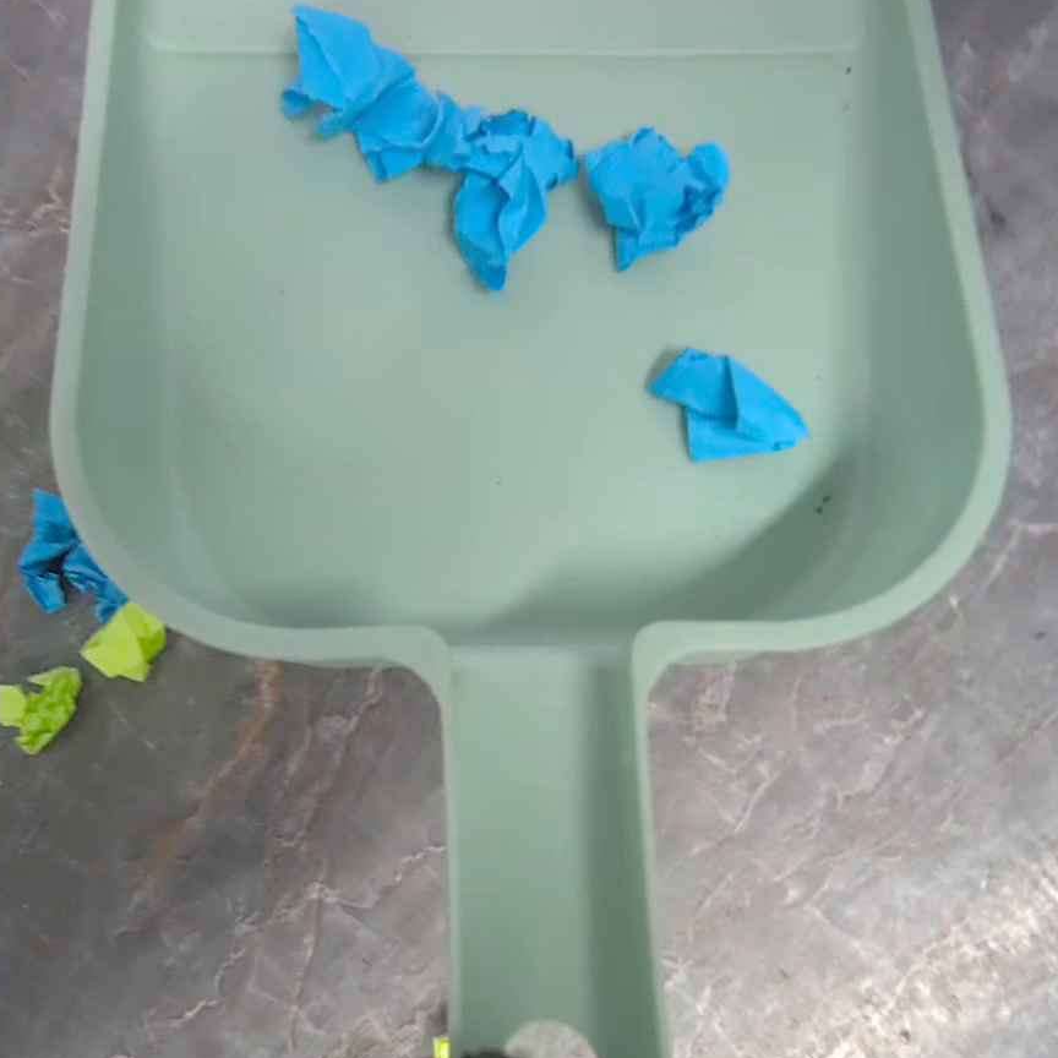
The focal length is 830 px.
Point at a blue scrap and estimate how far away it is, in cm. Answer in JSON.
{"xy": [735, 415], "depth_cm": 14.8}
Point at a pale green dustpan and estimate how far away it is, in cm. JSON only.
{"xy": [376, 465], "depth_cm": 15.3}
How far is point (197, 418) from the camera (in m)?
0.153
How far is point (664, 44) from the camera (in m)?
0.159
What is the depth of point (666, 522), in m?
0.151
